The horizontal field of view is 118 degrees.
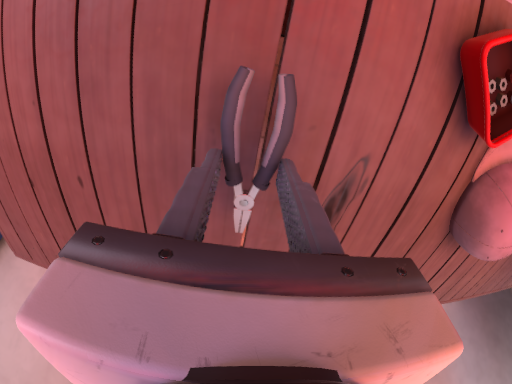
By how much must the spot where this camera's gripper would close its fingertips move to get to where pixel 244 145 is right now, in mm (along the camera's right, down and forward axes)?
(-6, -25, 35)

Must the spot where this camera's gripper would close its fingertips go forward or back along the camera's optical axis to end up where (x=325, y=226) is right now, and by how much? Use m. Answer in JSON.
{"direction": "back", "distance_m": 0.088}

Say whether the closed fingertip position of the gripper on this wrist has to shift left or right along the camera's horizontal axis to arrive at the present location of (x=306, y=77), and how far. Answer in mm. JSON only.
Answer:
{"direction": "right", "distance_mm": 50}

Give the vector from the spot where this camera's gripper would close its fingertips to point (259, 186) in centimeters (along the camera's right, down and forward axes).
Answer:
(0.8, 1.7, 0.1)

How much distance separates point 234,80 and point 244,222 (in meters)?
0.13

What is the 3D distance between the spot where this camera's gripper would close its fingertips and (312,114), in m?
0.08

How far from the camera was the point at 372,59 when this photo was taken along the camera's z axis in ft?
0.61

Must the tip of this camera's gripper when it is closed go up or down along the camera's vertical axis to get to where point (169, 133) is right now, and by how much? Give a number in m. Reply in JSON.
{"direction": "up", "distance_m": 0.037}

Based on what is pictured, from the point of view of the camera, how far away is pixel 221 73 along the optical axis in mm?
199

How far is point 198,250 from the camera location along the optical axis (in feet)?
0.24

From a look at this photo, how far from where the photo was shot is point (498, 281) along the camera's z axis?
48.4 cm

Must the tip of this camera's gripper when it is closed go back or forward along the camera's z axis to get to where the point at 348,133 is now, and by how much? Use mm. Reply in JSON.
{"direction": "forward", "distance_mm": 25}

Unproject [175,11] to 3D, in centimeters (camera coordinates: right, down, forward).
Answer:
(-6.8, -15.3, 16.4)

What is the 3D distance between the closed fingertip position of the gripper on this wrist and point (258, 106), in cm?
5.9

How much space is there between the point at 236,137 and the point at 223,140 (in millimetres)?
10

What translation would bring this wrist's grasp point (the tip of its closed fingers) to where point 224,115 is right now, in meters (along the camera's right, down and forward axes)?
(-0.018, -0.034, -0.034)

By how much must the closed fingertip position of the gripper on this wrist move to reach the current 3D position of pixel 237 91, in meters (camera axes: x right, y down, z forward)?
(-0.007, -0.048, -0.046)

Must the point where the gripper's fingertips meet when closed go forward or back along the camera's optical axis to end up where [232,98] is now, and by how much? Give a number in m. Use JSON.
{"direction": "back", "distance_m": 0.043}

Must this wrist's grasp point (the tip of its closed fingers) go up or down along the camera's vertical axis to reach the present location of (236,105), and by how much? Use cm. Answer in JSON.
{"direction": "up", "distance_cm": 4.0}
